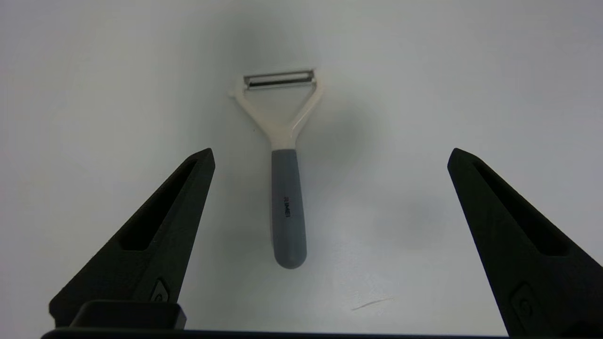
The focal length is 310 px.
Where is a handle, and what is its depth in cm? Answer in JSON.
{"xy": [288, 222], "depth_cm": 21.2}
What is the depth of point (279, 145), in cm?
23.3
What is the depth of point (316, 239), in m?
0.234
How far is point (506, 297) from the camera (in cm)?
8.8
